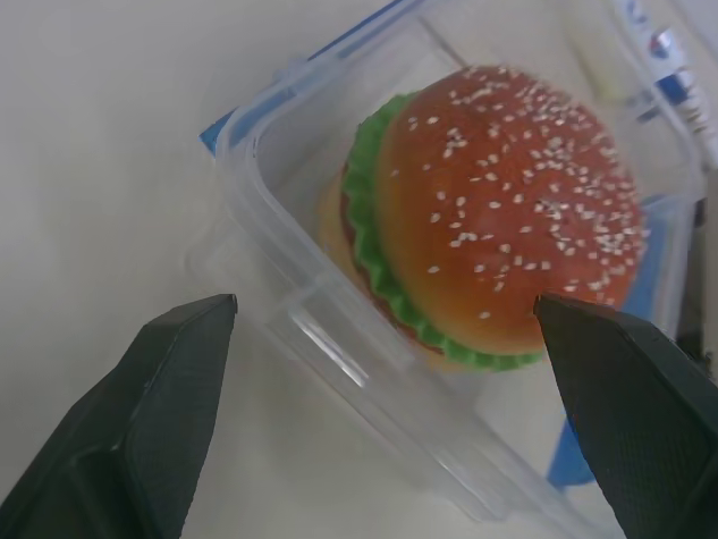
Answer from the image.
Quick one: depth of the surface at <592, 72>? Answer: That's 27.5 cm.
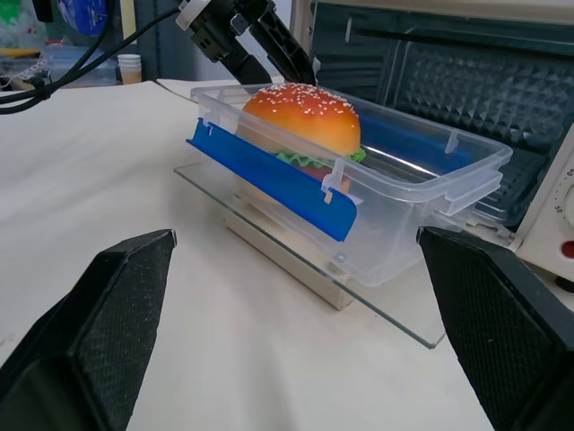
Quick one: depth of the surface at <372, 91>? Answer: That's 39.1 cm.
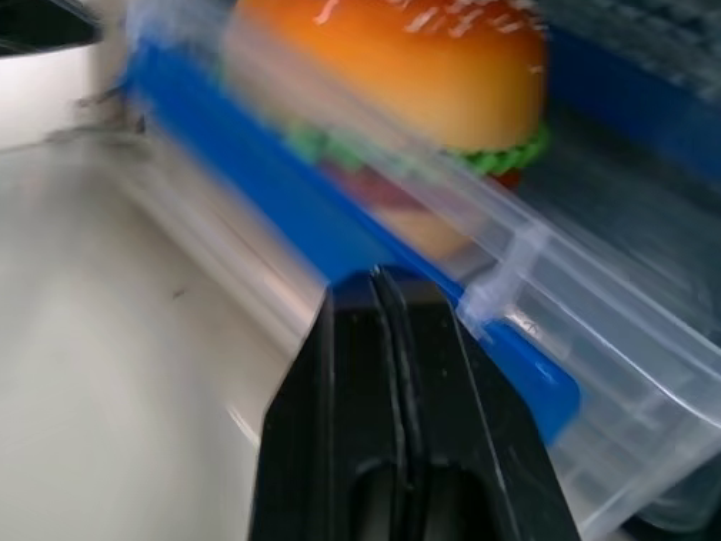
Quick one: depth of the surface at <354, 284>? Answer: That's 8.3 cm.
